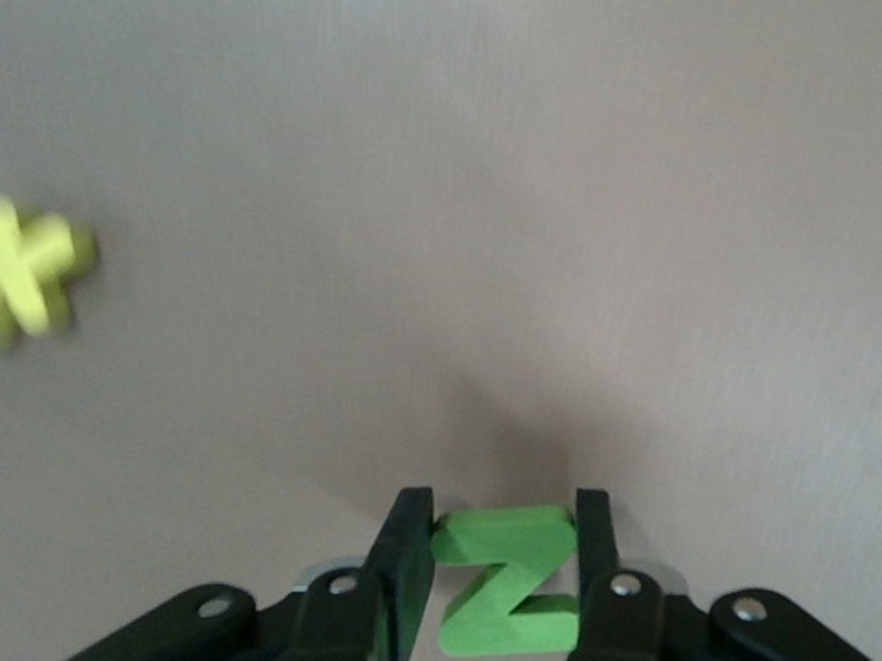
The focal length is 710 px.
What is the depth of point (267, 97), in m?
0.167
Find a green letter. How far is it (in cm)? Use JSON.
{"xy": [503, 577], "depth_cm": 15.0}
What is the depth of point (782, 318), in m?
0.166
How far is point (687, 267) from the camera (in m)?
0.166
